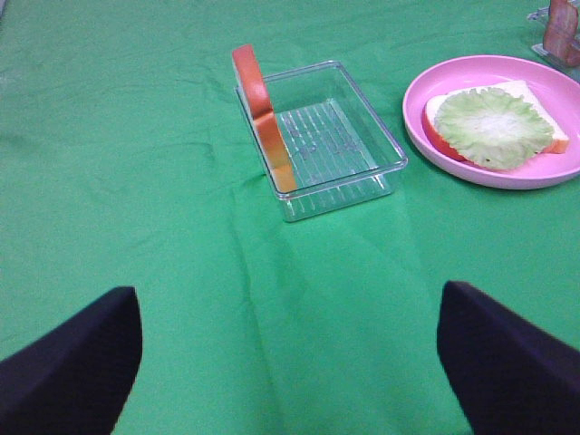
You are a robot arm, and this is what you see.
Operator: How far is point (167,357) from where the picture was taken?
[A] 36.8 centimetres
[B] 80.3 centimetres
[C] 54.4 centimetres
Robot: [A] 36.8 centimetres
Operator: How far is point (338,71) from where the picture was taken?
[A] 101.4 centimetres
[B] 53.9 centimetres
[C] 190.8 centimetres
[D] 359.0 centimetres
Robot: [B] 53.9 centimetres
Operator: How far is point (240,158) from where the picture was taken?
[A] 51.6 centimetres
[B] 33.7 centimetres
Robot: [A] 51.6 centimetres
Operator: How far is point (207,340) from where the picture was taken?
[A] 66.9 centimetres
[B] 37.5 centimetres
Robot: [B] 37.5 centimetres
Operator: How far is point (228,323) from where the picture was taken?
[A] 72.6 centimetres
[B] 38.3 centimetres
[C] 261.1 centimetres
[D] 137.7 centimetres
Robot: [B] 38.3 centimetres
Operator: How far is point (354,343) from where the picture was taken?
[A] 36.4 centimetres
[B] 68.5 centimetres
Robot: [A] 36.4 centimetres
